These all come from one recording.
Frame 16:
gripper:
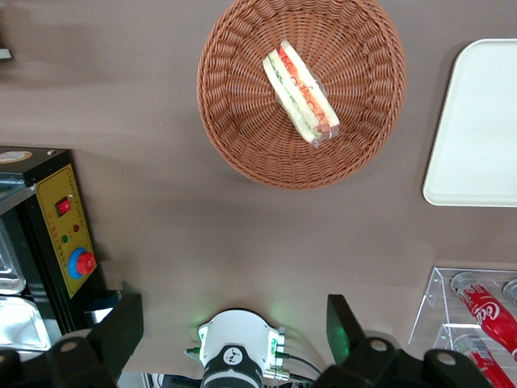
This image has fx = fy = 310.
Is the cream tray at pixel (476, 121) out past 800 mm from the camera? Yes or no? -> No.
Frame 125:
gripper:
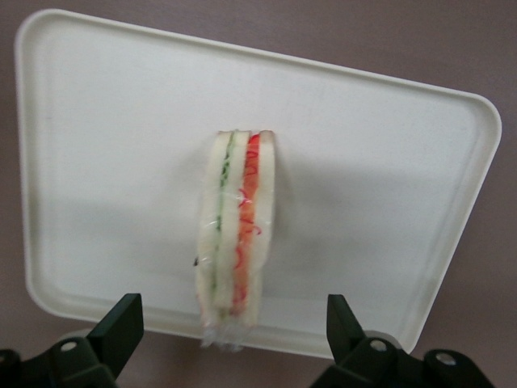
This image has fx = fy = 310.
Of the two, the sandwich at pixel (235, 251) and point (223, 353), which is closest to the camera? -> The sandwich at pixel (235, 251).
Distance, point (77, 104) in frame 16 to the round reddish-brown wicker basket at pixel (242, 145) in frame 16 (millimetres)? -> Around 289 mm.
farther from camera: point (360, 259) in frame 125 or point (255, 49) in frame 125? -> Point (360, 259) in frame 125.
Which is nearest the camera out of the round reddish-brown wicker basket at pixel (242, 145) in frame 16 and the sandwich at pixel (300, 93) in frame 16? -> The sandwich.
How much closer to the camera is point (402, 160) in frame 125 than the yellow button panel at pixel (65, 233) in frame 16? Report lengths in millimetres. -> 280 mm.
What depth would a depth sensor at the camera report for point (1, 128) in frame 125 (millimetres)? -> Around 262 mm.
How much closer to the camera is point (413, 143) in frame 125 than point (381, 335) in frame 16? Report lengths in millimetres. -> 463 mm.
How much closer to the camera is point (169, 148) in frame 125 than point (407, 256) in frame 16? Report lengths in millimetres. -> 357 mm.
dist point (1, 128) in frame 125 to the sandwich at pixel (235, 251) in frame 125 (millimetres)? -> Around 230 mm.
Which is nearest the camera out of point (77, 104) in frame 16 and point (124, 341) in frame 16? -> Point (124, 341) in frame 16.
